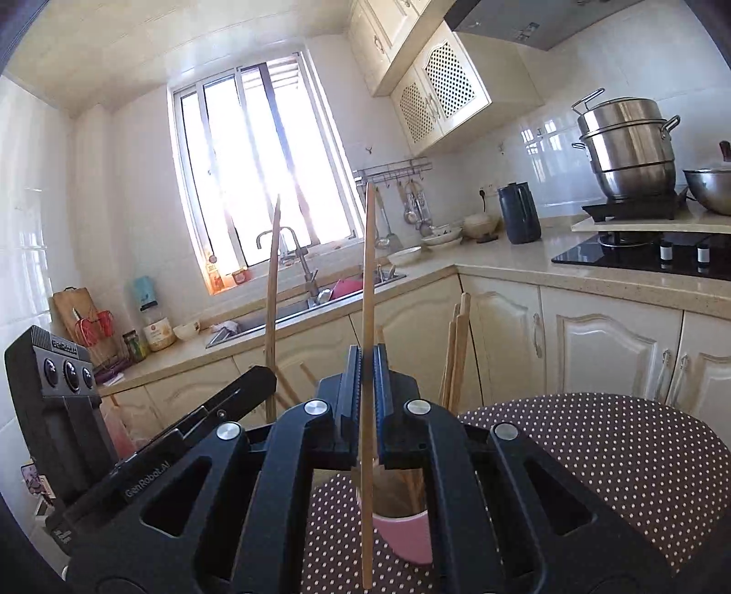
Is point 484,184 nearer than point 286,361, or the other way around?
point 286,361

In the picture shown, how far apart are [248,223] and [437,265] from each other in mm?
1024

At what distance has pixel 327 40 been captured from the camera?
1294 millimetres

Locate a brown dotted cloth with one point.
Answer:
(617, 448)

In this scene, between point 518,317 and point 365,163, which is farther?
point 365,163

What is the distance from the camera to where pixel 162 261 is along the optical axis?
3.914ft

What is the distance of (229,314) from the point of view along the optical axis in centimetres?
129.9

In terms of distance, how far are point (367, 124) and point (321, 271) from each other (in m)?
0.872

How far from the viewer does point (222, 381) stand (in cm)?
82.7

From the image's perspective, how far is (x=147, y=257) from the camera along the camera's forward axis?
115.7 cm

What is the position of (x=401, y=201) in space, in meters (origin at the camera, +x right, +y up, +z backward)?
(0.188, 0.438, -1.500)

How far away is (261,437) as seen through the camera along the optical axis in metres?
0.068

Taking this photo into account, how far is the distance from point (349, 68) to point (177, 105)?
3.649 feet

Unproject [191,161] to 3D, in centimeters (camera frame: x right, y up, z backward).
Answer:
(-102.0, 69.6, -129.3)

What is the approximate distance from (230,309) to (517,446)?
1.464 m

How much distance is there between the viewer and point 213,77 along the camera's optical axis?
4.028 ft

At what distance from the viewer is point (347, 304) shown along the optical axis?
2.983 feet

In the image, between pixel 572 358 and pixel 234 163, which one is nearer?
pixel 572 358
